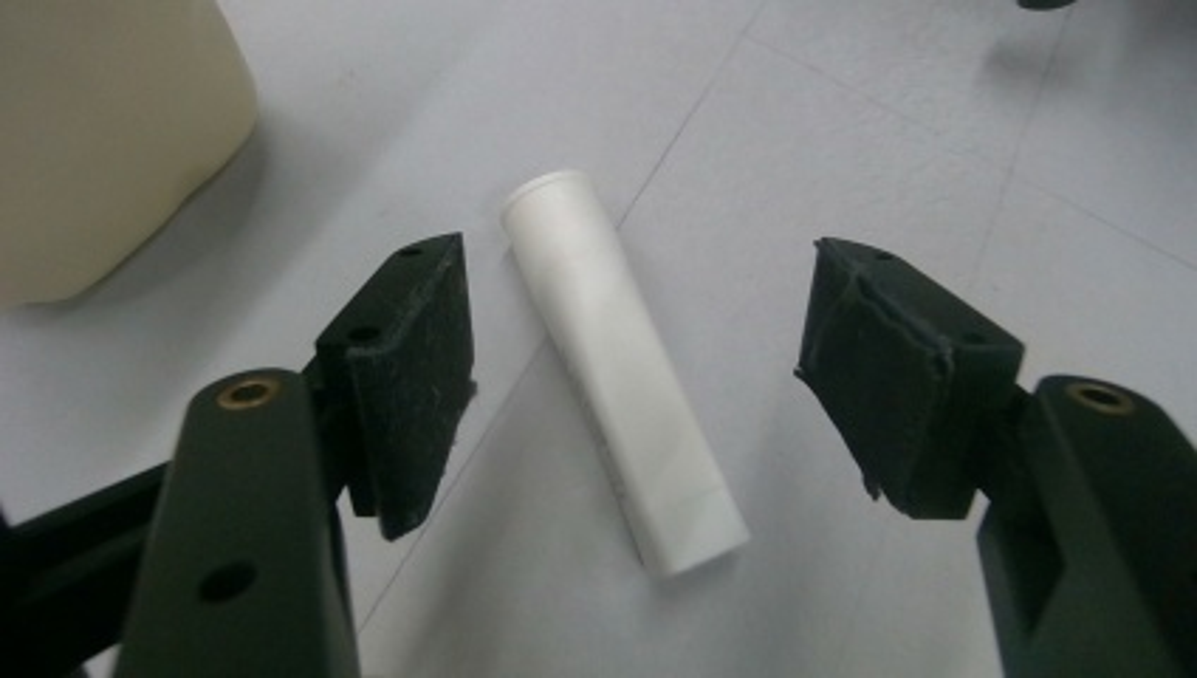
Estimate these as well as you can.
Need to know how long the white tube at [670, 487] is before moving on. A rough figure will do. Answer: 3 in.
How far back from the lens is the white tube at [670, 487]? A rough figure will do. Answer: 5 in.
